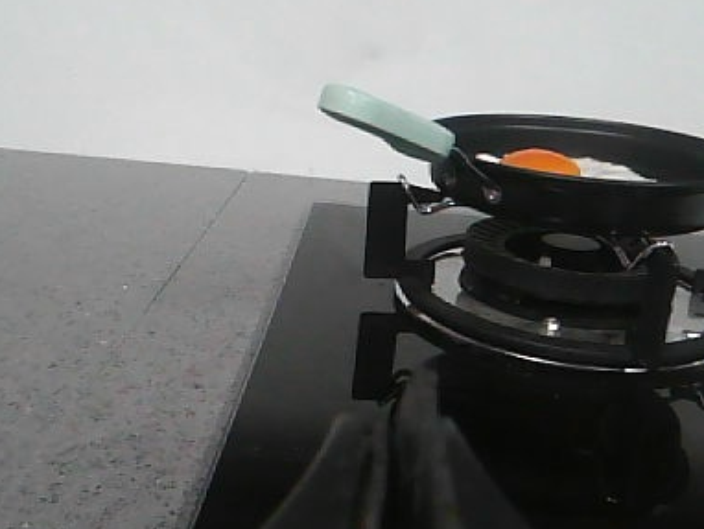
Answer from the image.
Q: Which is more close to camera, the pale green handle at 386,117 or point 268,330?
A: The pale green handle at 386,117.
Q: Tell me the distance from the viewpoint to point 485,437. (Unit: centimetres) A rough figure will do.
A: About 33 centimetres.
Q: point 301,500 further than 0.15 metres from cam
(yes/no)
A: No.
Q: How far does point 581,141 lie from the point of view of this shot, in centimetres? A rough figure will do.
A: About 52 centimetres.
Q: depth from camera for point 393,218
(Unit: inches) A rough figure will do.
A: About 17 inches.
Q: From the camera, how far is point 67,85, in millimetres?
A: About 714 millimetres.
